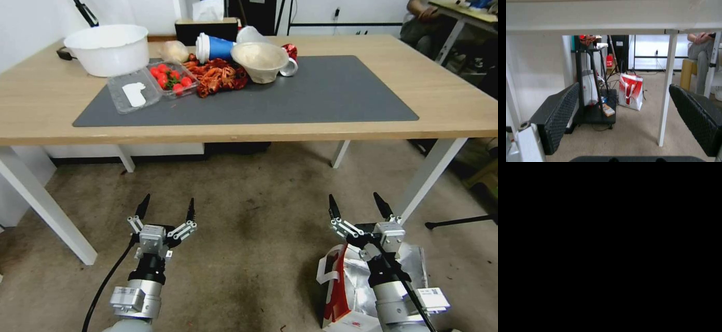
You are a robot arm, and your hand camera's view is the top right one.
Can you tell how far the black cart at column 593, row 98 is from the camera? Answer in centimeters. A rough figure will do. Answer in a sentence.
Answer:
From the viewpoint of this photo, the black cart at column 593, row 98 is 118 centimeters away.
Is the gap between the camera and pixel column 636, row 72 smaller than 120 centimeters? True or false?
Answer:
false
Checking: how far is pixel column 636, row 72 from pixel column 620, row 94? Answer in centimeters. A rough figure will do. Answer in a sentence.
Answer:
Pixel column 636, row 72 and pixel column 620, row 94 sit about 153 centimeters from each other.
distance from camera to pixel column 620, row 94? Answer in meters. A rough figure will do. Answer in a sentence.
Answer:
The depth of pixel column 620, row 94 is 1.41 meters.
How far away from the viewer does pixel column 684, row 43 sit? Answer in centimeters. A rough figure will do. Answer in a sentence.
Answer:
From the viewpoint of this photo, pixel column 684, row 43 is 280 centimeters away.
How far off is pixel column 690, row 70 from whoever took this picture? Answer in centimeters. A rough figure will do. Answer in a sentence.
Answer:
In this image, the depth of pixel column 690, row 70 is roughly 167 centimeters.
